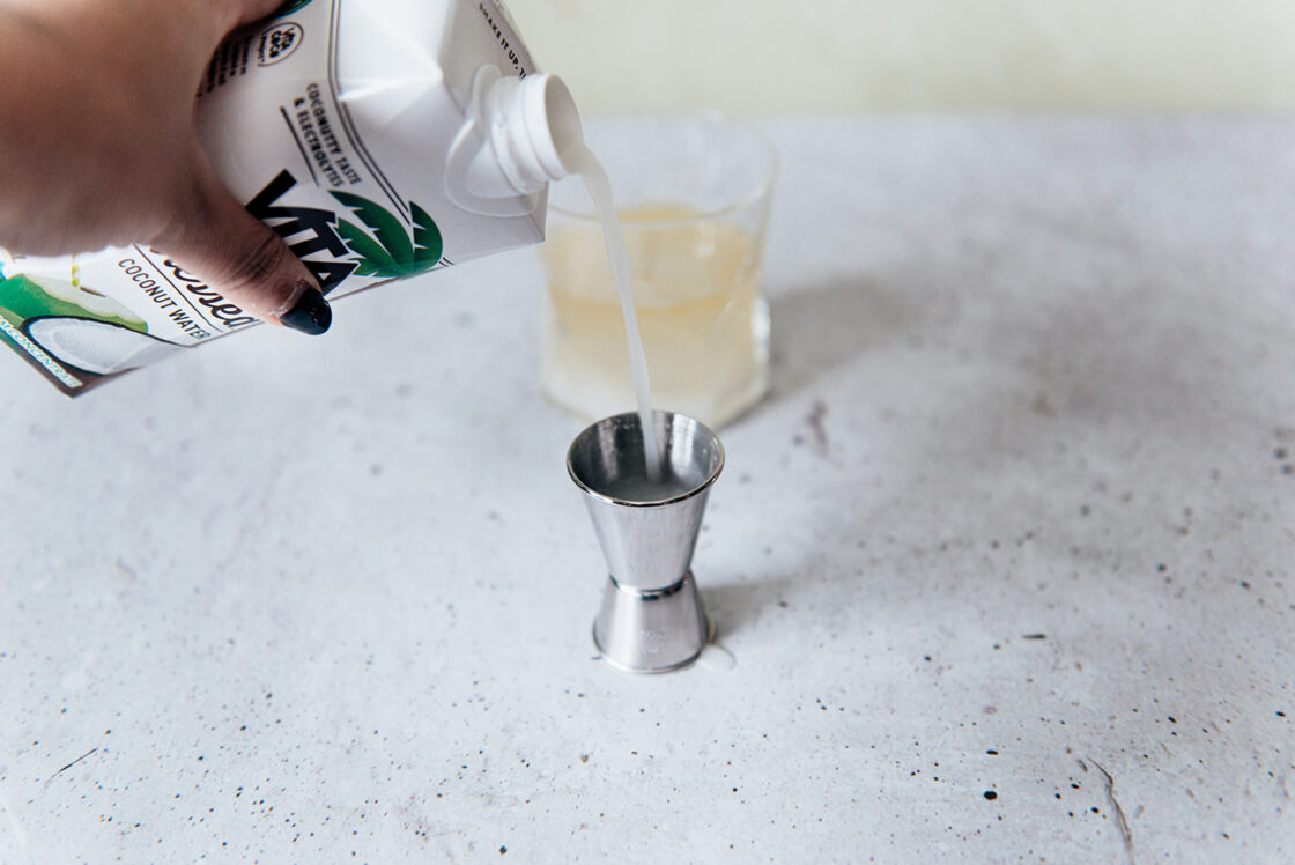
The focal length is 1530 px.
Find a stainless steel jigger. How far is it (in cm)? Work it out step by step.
Position in the image: (648, 537)
Endpoints: (637, 414), (653, 671)
Size in pixels = √((653 - 637)² + (671 - 414)²) = 257 px
Physical size ≈ 7.7 cm
Depth = focal length × physical size / size in pixels = 1530 × 7.7 / 257 = 45.8 cm
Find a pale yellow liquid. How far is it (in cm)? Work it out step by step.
Position in the image: (671, 315)
Endpoints: (549, 304), (767, 325)
Size in pixels = √((767 - 549)² + (325 - 304)²) = 219 px
Physical size ≈ 7.7 cm
Depth = focal length × physical size / size in pixels = 1530 × 7.7 / 219 = 53.8 cm
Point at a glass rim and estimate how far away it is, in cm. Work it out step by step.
Position in the image: (698, 216)
Endpoints: (550, 198), (776, 152)
Size in pixels = √((776 - 550)² + (198 - 152)²) = 231 px
Physical size ≈ 8.0 cm
Depth = focal length × physical size / size in pixels = 1530 × 8.0 / 231 = 53.0 cm
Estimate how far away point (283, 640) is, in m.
0.478
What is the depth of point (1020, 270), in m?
0.643
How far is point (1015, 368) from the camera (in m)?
0.584
